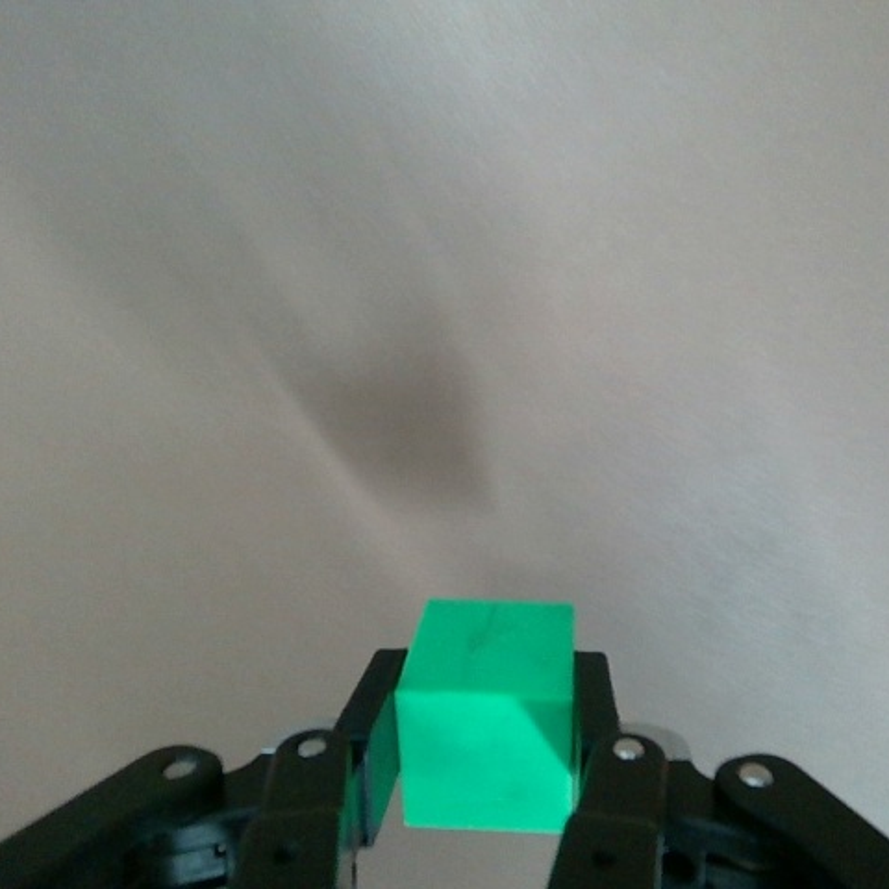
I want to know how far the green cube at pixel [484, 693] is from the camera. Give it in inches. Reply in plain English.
The z-distance from the camera to the green cube at pixel [484, 693] is 5 in.
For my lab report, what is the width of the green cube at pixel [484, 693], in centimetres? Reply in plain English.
The green cube at pixel [484, 693] has a width of 3 cm.
